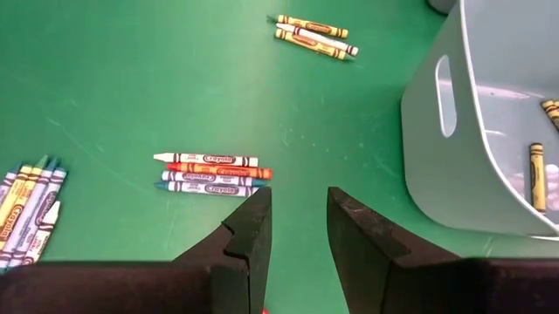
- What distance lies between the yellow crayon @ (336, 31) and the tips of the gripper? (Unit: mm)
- 261 millimetres
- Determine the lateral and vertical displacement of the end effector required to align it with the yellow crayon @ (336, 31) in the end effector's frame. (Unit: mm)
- 53 millimetres to the right and 73 millimetres up
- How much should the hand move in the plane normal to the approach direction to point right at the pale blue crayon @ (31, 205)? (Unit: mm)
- 211 millimetres to the left and 63 millimetres down
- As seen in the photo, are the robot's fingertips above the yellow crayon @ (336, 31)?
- no
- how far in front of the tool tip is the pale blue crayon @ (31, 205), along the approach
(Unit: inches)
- 4.1 inches
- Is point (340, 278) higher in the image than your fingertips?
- no
